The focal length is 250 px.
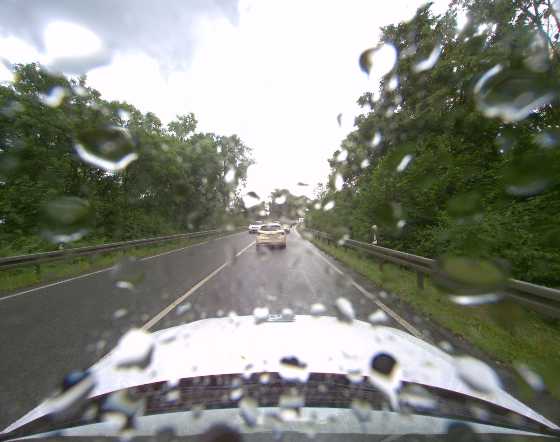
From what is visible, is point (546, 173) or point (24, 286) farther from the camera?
point (546, 173)

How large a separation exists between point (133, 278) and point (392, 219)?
8660 mm

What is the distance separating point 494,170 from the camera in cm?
824

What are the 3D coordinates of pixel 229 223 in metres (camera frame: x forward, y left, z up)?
(40.54, 8.32, -0.37)

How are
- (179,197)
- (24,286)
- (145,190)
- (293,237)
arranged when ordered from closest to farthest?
(24,286) → (293,237) → (145,190) → (179,197)

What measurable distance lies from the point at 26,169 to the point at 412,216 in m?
18.9

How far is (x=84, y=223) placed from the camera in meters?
11.7

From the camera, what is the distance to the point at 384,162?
9.86 metres

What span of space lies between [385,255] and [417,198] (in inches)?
112

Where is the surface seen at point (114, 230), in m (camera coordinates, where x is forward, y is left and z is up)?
(14.50, 9.87, -0.57)

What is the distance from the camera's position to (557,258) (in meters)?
4.25

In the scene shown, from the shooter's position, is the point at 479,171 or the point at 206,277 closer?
the point at 206,277

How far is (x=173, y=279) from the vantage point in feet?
21.3

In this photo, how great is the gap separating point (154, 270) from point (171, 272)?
27.2 inches

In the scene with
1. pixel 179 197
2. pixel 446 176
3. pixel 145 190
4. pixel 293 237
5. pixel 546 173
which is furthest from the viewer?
pixel 179 197

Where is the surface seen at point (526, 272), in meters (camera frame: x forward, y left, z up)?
(4.45, -4.24, -0.87)

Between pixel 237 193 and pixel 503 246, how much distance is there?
2655 inches

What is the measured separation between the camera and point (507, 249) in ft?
17.7

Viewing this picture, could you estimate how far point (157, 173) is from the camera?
21859 millimetres

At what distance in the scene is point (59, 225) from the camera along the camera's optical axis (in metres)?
10.8

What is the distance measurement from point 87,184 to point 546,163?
67.5 ft

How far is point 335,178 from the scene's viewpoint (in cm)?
1950

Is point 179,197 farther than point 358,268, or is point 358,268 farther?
point 179,197
